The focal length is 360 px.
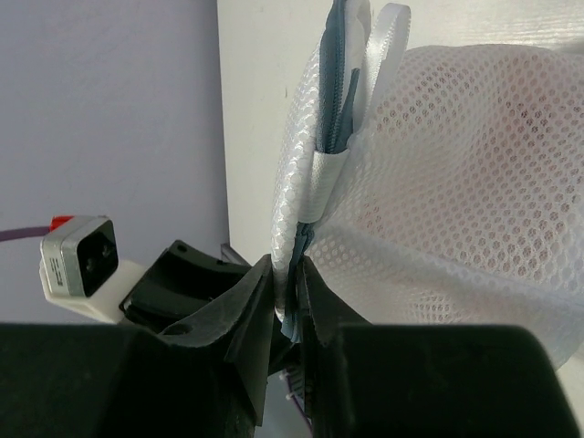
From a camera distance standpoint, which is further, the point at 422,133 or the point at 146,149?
the point at 146,149

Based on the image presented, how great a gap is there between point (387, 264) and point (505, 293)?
52 mm

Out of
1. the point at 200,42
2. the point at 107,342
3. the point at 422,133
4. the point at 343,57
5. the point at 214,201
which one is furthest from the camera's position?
the point at 214,201

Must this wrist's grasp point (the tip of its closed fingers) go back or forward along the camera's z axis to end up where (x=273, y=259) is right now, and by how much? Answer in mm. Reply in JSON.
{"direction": "back", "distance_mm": 19}

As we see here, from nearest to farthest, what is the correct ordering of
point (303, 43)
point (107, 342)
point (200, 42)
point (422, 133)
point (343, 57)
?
1. point (107, 342)
2. point (343, 57)
3. point (422, 133)
4. point (303, 43)
5. point (200, 42)

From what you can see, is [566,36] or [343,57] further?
[566,36]

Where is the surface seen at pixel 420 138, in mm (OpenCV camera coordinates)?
(54, -35, 159)

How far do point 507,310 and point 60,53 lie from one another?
2.119 feet

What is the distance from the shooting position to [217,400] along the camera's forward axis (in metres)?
0.060

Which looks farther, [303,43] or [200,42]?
[200,42]

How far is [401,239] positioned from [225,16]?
0.555 m

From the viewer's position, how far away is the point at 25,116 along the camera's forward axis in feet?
1.722

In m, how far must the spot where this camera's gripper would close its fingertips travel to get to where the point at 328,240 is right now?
0.020

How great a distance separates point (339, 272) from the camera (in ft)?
0.520

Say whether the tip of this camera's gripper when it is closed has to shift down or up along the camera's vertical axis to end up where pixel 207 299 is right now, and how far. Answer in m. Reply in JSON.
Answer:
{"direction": "down", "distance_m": 0.043}

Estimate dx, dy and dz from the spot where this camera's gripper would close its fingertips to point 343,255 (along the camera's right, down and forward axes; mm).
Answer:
(25, -2, 8)

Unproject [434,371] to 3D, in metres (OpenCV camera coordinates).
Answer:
(0.012, 0.014, 0.031)

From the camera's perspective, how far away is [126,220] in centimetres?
64.9

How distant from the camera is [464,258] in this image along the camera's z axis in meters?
0.159

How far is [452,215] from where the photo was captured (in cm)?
16.5

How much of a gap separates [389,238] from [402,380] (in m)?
0.133

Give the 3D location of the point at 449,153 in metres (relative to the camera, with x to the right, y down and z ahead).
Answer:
(0.070, -0.030, 0.166)

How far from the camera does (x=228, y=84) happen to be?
0.611 m

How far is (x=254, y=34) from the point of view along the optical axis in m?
0.508

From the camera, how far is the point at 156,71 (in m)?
0.603

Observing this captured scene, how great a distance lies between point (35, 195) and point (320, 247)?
0.590 meters

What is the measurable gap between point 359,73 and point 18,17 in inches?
23.60
